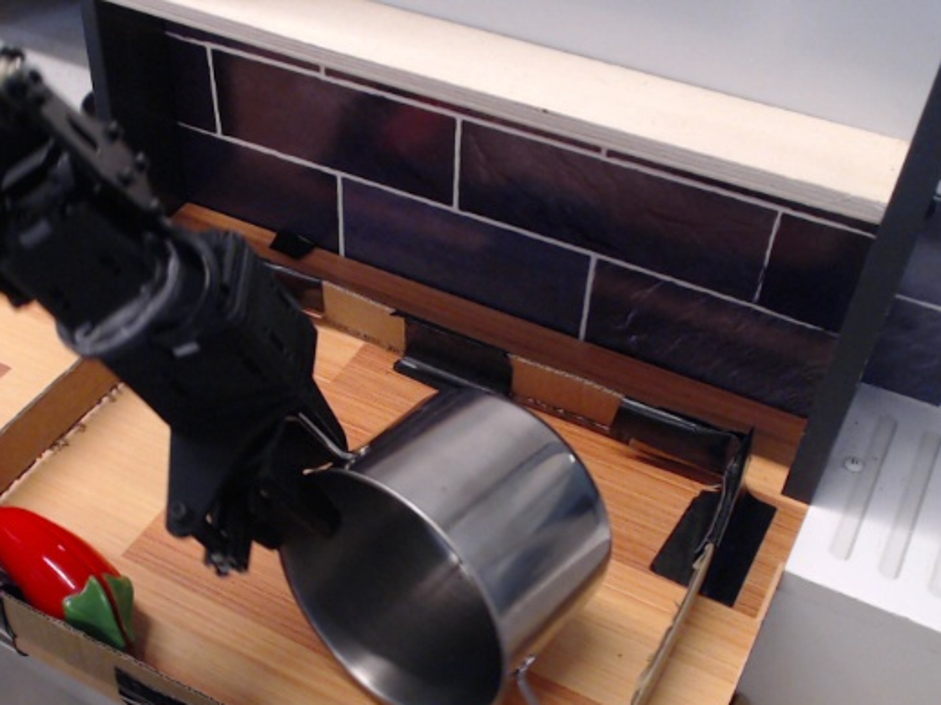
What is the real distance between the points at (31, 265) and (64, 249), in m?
0.009
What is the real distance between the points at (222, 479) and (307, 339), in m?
0.047
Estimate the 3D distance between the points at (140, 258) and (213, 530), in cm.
7.9
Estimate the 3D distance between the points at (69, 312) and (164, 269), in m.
0.027
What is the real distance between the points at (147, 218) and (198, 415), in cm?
6.2
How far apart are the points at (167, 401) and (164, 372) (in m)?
0.014
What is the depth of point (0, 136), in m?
0.241
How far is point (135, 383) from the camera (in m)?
0.312
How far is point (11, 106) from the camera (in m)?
0.247
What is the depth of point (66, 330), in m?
0.300
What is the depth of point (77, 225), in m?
0.271
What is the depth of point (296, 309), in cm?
31.8
